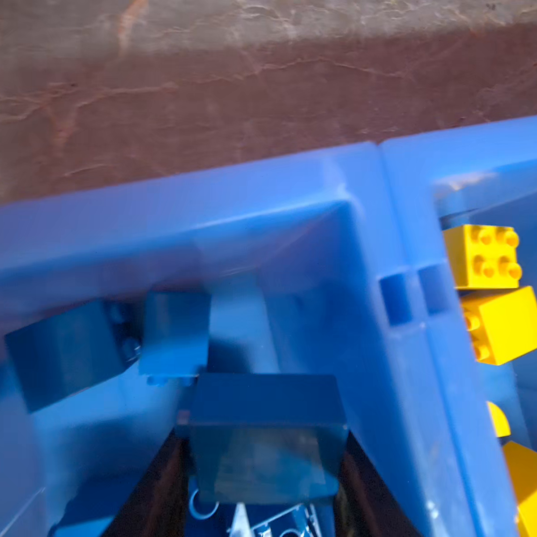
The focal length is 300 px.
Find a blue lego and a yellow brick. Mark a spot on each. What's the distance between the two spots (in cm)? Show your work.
Blue lego: pixel (268, 426), depth ≈ 7.3 cm
Yellow brick: pixel (480, 247), depth ≈ 16.1 cm
Difference in the image plane ≈ 12.5 cm
Depth difference = 16.1 - 7.3 = 8.8 cm
Distance = √(difference in the image plane² + depth difference²) = √(12.5² + 8.8²) = 15.3 cm
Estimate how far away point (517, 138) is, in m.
0.084
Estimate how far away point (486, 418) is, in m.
0.073
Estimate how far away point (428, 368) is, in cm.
7.2
